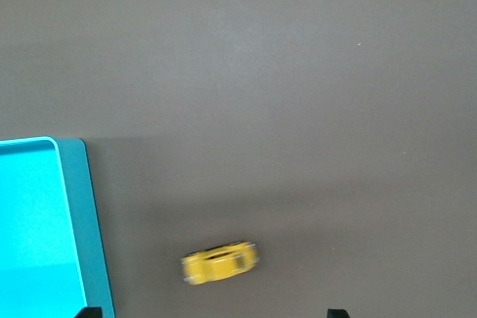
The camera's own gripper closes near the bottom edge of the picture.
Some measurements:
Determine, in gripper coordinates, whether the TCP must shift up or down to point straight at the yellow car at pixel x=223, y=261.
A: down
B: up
A: down
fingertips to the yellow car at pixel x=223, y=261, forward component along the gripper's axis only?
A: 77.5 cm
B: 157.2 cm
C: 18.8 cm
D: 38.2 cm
D: 38.2 cm
